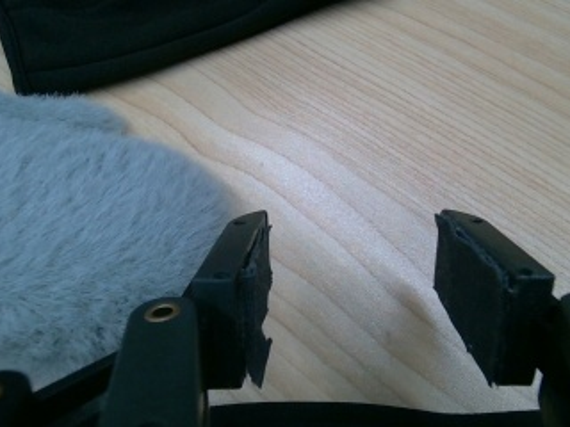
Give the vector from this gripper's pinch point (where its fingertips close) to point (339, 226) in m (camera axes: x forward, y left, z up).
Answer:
(0.021, 0.000, 0.002)

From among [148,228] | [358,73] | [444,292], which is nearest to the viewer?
[444,292]

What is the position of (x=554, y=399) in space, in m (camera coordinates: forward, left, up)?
(0.058, -0.043, -0.030)

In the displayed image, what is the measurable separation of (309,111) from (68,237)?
0.316 ft

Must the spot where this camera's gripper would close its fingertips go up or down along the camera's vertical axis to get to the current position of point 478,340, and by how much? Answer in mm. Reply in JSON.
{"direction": "down", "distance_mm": 18}

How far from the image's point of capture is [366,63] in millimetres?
169

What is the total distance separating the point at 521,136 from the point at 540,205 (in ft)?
0.103

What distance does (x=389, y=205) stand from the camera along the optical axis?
0.134 metres

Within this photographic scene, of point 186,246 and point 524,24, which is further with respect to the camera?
point 524,24

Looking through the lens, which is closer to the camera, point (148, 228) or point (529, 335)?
point (529, 335)

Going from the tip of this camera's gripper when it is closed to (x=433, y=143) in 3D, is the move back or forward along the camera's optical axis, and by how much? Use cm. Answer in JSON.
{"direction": "forward", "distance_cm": 3.4}

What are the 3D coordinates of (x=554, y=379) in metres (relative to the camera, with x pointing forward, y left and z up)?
(0.058, -0.043, -0.027)

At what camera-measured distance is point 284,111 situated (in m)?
0.160

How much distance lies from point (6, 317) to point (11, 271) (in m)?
0.013

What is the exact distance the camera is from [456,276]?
0.081 meters

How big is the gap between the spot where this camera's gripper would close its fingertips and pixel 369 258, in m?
0.019

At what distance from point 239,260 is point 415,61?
0.138 m

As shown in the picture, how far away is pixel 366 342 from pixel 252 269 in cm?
5.6

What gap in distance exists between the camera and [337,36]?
17.9 cm

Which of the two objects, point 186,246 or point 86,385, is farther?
point 186,246

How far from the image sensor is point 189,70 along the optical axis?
17.5 cm

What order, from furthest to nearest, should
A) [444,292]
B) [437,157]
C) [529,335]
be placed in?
[437,157]
[444,292]
[529,335]

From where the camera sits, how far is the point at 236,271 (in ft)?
0.226

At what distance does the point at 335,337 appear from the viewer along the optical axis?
0.377ft

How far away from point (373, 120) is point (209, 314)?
11.3 cm

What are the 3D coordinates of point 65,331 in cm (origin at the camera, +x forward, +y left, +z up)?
(9.0, 4.8, -2.6)

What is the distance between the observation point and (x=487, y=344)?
69mm
